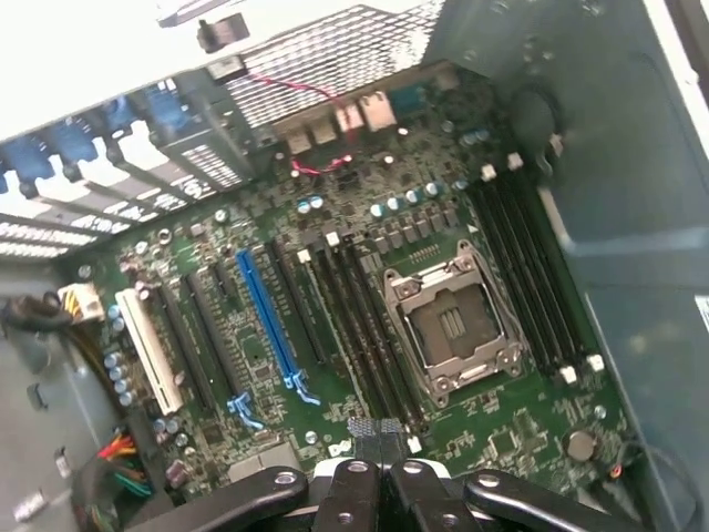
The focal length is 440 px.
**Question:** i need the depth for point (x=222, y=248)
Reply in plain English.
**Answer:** Depth: 301 millimetres.

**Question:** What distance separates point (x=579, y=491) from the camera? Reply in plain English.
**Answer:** Looks like 321 millimetres.

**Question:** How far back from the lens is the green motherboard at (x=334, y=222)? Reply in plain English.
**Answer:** I'd estimate 308 millimetres.

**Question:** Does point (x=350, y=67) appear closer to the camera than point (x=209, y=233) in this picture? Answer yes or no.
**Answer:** Yes.

